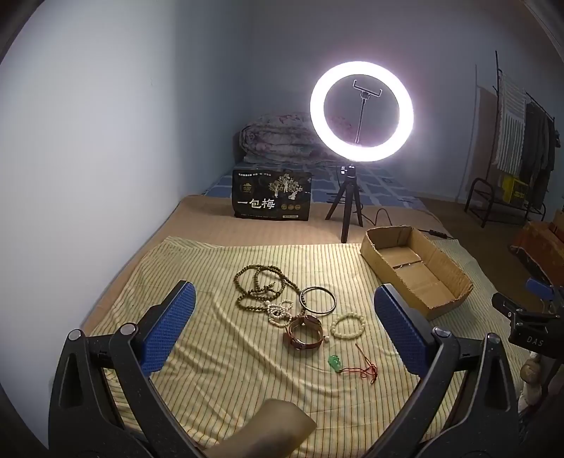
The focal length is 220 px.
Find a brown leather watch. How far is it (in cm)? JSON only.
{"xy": [302, 320], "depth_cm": 34.2}
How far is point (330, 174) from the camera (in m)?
1.188
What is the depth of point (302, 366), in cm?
27.6
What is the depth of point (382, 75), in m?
0.381
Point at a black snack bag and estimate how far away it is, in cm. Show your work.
Pixel: (261, 194)
Endpoints: (231, 193), (310, 196)
Span in pixels = sqrt((310 - 231)**2 + (196 - 193)**2) = 79 px
Actual span ~ 23.7 cm
Depth = focal length * actual span / span in pixels = 220 * 23.7 / 79 = 66.0 cm
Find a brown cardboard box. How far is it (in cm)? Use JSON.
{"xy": [400, 255], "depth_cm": 50.7}
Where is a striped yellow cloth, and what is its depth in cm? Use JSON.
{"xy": [230, 361], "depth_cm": 28.0}
